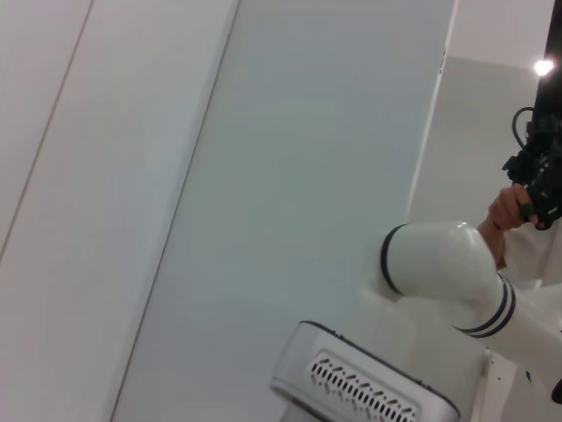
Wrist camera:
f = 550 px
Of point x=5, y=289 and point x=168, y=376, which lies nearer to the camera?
point x=5, y=289

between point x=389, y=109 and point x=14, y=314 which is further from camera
point x=389, y=109

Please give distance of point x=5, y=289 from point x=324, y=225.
495 millimeters

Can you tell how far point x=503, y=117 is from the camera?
2056 millimeters

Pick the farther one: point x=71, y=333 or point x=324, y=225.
point x=324, y=225

